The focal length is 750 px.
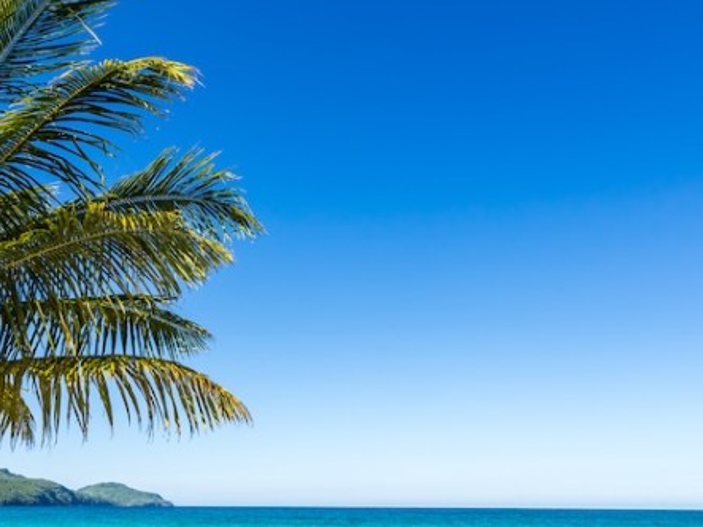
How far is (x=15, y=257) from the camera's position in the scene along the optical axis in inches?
282

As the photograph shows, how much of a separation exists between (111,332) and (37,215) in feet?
5.01

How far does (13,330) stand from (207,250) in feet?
7.42

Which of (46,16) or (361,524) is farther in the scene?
(361,524)

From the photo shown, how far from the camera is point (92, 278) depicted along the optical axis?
25.6 ft

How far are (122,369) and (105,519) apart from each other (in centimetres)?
5956

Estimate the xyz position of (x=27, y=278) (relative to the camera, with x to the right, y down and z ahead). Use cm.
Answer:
(-340, 16, 752)

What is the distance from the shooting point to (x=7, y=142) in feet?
23.9

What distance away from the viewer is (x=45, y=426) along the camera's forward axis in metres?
7.45

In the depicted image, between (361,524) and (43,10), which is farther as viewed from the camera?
(361,524)

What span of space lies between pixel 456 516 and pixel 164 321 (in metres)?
74.8

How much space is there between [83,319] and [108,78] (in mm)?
2581

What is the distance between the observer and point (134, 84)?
735cm

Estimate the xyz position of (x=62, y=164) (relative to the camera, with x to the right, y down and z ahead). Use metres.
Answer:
(-3.03, -1.04, 7.57)

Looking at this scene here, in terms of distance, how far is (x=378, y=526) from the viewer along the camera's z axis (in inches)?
2335

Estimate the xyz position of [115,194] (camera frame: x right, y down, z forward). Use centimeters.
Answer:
(-261, -76, 802)

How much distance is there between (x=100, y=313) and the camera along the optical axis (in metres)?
8.06

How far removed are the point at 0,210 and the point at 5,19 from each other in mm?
1936

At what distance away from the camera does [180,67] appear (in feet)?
22.9

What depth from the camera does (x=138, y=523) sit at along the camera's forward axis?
55.5 meters
